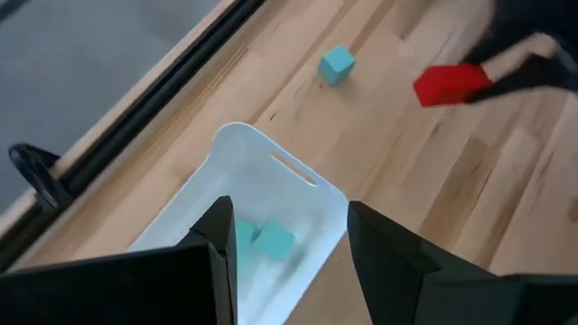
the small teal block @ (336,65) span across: 4.2cm.
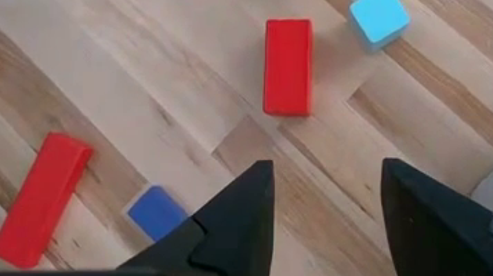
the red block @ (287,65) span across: 3.1cm.
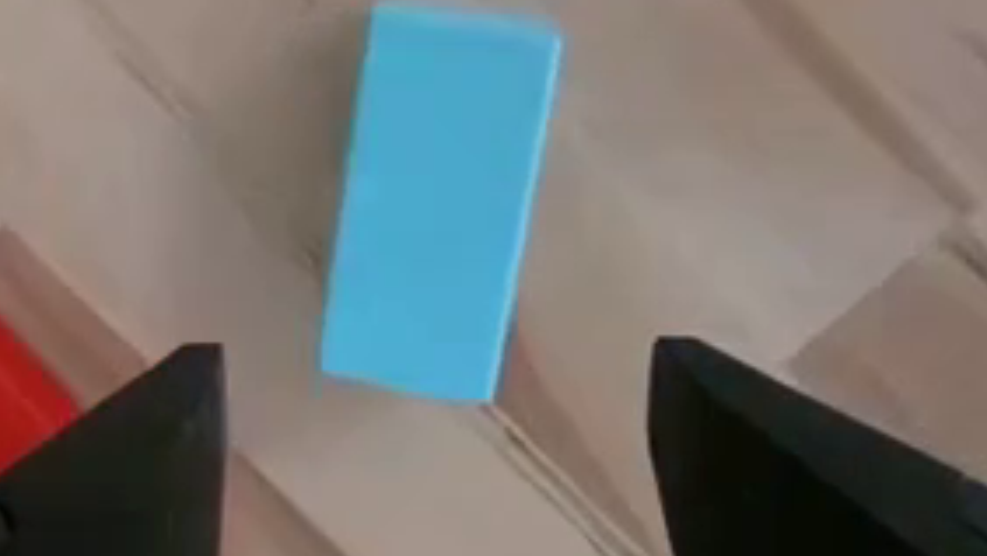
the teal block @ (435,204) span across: 3.0cm.
